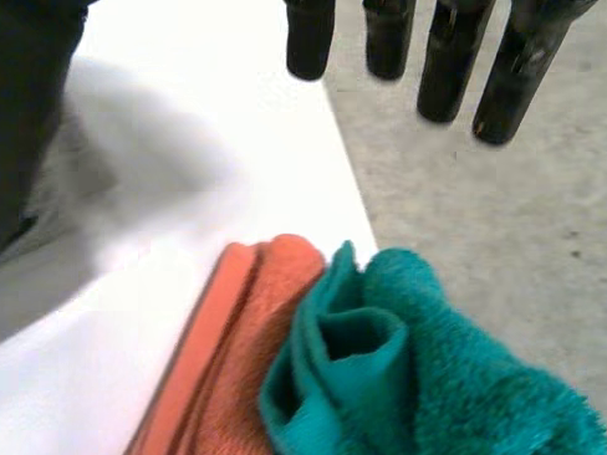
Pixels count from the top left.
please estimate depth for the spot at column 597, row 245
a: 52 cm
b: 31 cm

a

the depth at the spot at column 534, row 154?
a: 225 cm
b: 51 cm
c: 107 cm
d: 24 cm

b

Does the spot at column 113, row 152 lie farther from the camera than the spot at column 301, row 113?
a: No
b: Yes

a

